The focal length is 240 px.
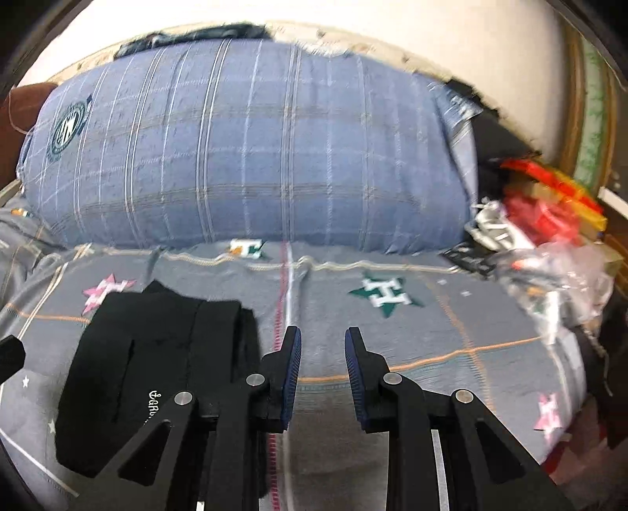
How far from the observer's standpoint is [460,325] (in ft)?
0.948

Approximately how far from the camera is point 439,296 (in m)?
0.340

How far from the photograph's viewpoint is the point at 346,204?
17.36 inches

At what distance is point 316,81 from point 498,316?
0.544 metres

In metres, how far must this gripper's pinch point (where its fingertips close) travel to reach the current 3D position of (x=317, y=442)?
0.105

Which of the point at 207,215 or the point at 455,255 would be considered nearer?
the point at 207,215

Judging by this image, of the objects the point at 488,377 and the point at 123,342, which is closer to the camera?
the point at 123,342

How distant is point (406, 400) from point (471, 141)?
654 millimetres

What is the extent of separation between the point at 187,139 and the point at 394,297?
1.422ft

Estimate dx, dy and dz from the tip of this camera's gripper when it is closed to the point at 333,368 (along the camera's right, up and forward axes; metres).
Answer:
(0.012, -0.057, 0.088)

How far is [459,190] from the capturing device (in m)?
0.503

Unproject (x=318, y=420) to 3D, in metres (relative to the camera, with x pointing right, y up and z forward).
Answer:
(-0.001, -0.125, 0.174)

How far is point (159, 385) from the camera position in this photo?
13.4 cm

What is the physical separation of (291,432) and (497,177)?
31.26 inches

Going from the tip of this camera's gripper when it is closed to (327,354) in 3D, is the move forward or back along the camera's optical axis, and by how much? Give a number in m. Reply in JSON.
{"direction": "forward", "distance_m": 0.102}

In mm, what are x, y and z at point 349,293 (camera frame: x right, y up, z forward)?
(39, -30, 320)

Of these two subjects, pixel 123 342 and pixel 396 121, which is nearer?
pixel 123 342

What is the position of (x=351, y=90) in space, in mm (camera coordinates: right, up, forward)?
(63, 362, 386)

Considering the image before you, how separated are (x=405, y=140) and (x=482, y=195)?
296 millimetres

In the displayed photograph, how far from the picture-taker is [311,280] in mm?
331

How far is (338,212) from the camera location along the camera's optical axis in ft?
1.455

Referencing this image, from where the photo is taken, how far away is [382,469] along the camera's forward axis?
0.142 m

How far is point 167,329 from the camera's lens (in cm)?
16.7

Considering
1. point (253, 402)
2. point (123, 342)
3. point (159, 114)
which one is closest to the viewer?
point (253, 402)

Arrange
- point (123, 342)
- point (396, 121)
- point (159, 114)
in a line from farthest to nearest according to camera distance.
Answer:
1. point (396, 121)
2. point (159, 114)
3. point (123, 342)

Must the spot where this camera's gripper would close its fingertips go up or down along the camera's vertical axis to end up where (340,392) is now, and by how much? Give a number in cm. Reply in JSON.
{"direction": "down", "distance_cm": 7.3}

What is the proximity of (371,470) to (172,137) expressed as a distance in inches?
21.13
